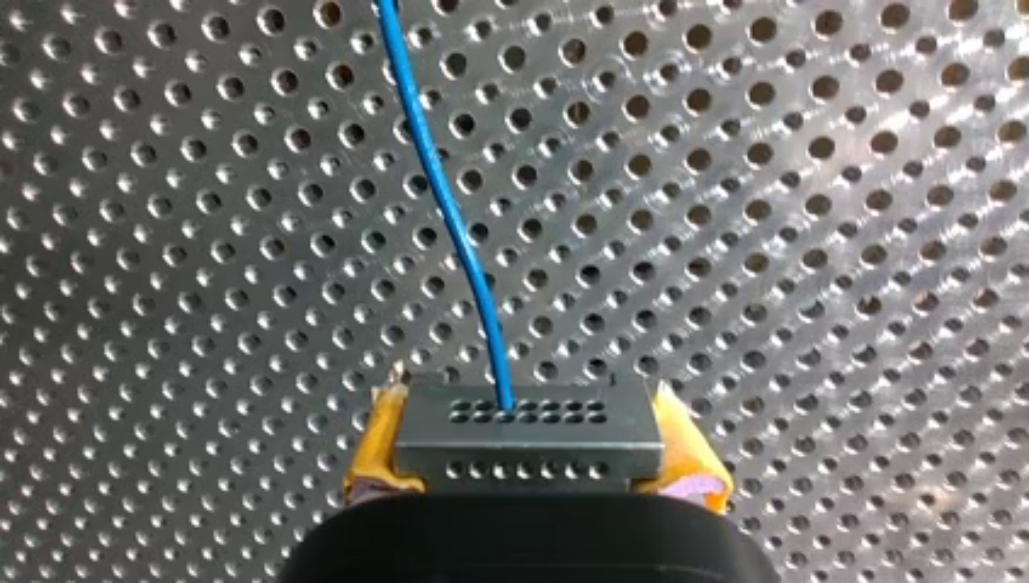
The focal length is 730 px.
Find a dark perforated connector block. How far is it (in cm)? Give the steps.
Position in the image: (576, 440)
Opposite edges: (401, 433), (658, 433)
Size in pixels = 658 - 401 = 257 px
Real size ≈ 4.0 cm
Distance = focal length × real size / size in pixels = 730 × 4.0 / 257 = 11.4 cm
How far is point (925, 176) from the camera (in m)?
0.248
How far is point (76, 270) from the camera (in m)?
0.294
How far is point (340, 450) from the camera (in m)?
0.318
